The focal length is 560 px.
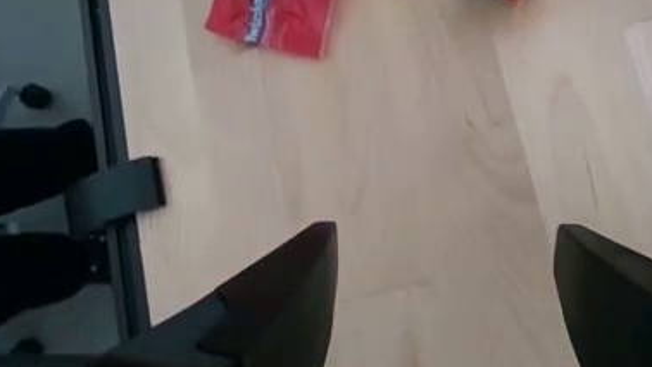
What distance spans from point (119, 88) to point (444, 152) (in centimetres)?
17.4

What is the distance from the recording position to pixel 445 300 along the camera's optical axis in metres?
0.220

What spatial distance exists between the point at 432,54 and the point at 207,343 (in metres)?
0.187

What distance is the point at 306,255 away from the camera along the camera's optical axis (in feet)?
0.291

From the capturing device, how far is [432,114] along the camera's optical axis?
0.226 m

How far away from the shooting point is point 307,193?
9.80 inches

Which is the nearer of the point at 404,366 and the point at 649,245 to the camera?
the point at 649,245

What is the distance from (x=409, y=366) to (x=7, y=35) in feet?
4.622

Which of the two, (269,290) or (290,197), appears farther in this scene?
(290,197)

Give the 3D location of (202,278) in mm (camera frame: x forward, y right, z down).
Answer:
(271, -56, 43)

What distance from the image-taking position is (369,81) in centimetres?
23.9

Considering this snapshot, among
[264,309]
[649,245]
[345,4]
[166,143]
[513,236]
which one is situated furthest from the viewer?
[166,143]

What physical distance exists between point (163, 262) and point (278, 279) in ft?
0.704

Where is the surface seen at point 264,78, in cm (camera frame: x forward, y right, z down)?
(26.1, -2.8, -4.9)

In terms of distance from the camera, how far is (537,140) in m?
0.207

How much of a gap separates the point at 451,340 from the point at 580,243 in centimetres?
13.9

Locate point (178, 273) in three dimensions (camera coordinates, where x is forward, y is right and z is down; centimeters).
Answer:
(27.7, -6.8, 4.2)

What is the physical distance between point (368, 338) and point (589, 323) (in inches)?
6.05

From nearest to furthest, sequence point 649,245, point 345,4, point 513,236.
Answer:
point 649,245, point 513,236, point 345,4

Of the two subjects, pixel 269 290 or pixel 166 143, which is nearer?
pixel 269 290

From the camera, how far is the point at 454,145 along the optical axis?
22.1 cm

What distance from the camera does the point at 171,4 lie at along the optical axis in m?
0.287

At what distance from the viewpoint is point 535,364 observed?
0.205m
